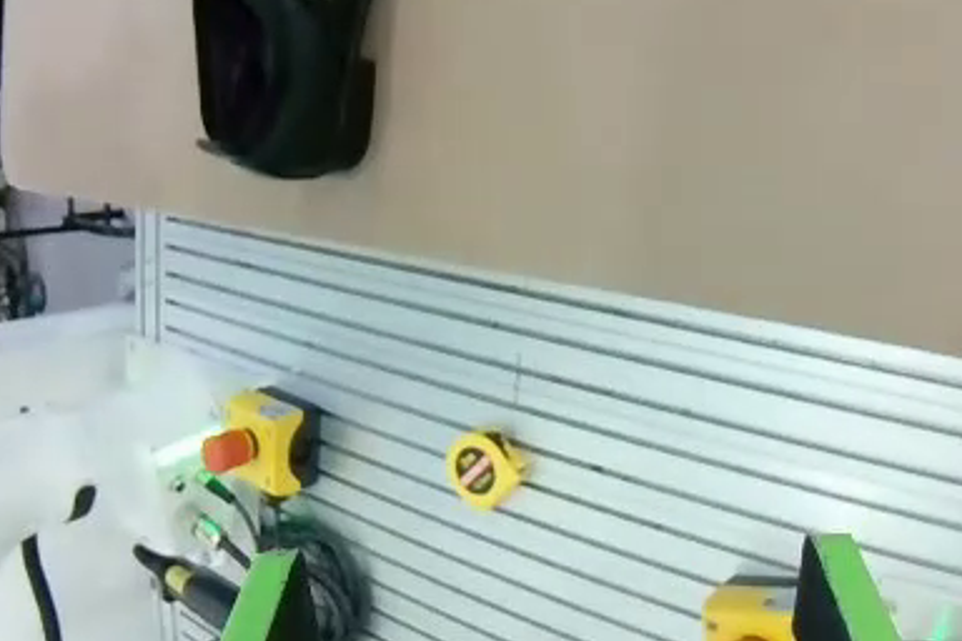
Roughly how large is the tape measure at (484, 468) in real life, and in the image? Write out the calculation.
Actual size ≈ 5.7 cm
Opposite edges: (462, 439), (506, 496)
Size in the image = sqrt((506 - 462)^2 + (496 - 439)^2) = 72 px
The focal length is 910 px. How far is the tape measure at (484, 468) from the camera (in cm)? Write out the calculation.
Depth = focal length * actual size / size in the image = 910 * 5.7 / 72 = 72.0 cm
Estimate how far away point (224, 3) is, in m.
0.492
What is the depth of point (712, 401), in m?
0.609
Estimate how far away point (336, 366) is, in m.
0.804
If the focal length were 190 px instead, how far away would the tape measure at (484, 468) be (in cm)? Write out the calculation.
Depth = focal length * actual size / size in the image = 190 * 5.7 / 72 = 15.0 cm
